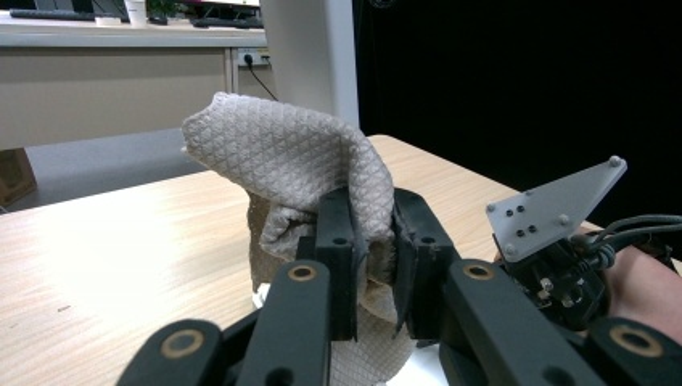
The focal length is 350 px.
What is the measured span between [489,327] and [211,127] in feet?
0.26

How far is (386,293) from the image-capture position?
10.3 centimetres

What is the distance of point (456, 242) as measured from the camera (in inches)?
17.51

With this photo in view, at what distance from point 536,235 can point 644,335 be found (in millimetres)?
162

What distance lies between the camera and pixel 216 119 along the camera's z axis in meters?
0.09

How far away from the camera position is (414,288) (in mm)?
78

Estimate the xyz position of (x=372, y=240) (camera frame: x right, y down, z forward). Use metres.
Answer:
(0.008, 0.012, 0.091)

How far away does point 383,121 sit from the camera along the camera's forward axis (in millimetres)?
1627

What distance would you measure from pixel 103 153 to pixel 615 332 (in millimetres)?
2523

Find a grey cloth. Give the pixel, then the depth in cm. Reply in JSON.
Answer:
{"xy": [280, 151], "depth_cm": 9.7}

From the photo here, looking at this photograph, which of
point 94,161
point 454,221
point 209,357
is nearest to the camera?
point 209,357

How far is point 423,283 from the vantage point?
0.08 m

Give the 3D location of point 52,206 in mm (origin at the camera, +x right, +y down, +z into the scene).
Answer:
(-366, 16, 439)

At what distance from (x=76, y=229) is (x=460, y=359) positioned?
0.47 meters

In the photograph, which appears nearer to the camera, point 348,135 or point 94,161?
point 348,135

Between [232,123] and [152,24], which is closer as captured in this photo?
[232,123]

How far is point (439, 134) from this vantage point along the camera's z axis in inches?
55.66

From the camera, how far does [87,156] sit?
2027 millimetres
